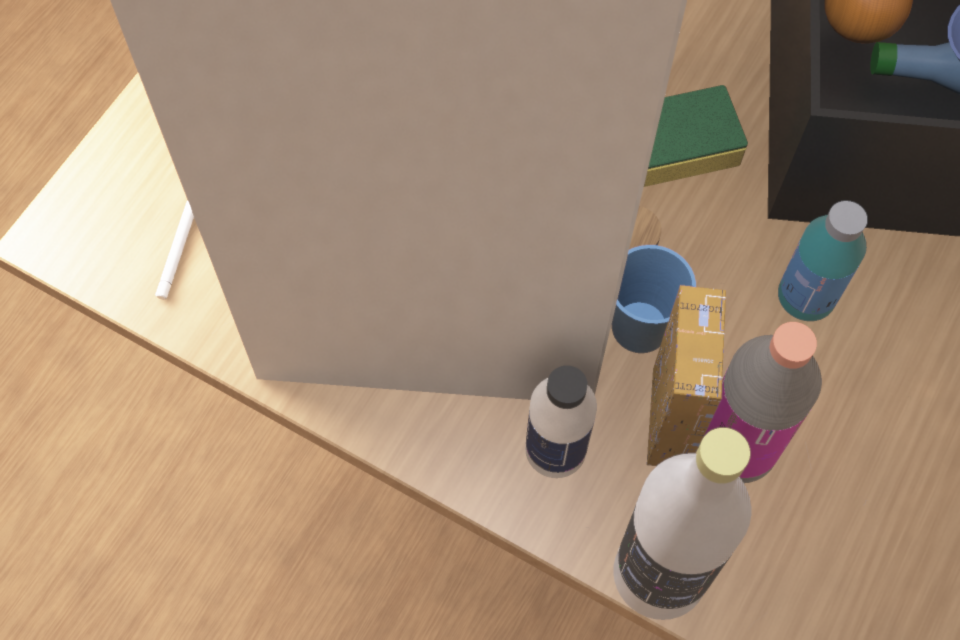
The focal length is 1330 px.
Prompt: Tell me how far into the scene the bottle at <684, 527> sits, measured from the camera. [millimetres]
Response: 876 millimetres.

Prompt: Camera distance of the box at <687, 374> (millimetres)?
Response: 973 millimetres.

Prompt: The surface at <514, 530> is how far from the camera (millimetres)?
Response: 1093 millimetres.

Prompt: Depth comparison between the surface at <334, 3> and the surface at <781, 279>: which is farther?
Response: The surface at <781, 279>.

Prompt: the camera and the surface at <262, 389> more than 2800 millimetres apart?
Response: No.

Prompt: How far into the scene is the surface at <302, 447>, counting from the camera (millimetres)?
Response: 1755 millimetres.

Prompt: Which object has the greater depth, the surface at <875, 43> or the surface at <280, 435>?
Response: The surface at <280, 435>.

